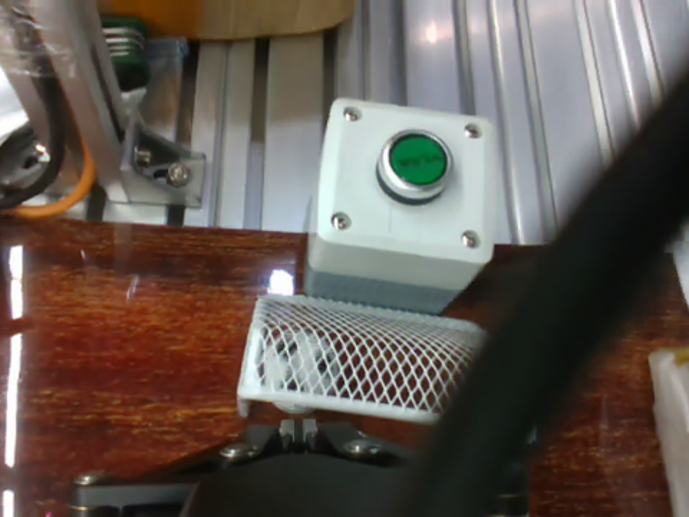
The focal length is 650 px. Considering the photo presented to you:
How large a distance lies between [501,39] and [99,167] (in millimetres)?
251

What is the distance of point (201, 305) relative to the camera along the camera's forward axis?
31.0cm

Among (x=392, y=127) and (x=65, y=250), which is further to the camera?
(x=65, y=250)

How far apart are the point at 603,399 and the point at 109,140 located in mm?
260

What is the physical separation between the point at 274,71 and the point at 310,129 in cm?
4.3

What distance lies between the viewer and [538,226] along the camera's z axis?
356 millimetres

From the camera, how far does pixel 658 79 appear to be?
0.405 m

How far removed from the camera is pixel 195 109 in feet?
1.153

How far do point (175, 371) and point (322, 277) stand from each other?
0.081 metres

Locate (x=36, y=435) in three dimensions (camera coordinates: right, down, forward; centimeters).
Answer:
(-13.4, 7.7, 27.8)

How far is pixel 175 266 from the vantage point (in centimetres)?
31.5

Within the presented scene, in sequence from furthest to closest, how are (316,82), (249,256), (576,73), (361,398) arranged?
(576,73) > (316,82) > (249,256) > (361,398)

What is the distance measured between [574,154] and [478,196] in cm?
13.7

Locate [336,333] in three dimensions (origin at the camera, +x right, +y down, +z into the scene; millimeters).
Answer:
(-3, 32, 275)

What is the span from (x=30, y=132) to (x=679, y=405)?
0.323 m

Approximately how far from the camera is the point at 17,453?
0.900 ft

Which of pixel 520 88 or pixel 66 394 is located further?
pixel 520 88

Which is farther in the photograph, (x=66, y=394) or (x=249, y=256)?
(x=249, y=256)

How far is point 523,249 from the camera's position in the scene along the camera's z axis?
348mm

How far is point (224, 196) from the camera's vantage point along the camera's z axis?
13.18 inches

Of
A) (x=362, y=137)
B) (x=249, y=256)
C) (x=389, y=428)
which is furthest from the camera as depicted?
(x=249, y=256)

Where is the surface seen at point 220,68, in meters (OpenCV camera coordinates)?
(-0.070, -0.108, 0.364)

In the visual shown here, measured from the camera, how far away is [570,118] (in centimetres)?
38.6
